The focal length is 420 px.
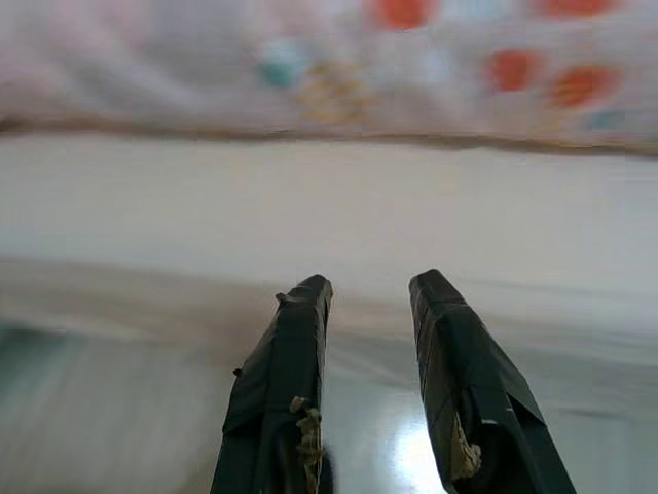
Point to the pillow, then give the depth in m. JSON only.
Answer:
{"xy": [339, 61], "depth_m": 0.269}

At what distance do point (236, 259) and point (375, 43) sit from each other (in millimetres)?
171

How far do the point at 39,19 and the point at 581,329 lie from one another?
1.392 feet

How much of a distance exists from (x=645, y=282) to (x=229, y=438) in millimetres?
288

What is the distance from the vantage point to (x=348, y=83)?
11.23 inches

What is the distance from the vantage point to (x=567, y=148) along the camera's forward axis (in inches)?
11.50

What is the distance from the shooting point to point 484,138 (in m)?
0.303

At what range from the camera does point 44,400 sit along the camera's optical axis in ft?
2.850

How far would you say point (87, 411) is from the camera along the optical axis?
857mm

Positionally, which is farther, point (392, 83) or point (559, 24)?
point (392, 83)

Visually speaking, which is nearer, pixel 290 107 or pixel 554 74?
pixel 554 74

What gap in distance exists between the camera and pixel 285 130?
0.324 metres

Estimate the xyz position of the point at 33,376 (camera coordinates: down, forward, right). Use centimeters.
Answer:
(28.0, 87.8, -62.3)

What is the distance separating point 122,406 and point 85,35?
77.4 cm

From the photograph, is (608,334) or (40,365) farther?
(40,365)

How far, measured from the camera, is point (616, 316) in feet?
0.866

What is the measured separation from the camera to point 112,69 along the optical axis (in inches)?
12.13

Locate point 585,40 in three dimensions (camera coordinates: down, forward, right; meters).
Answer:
(-0.114, 0.232, 0.144)
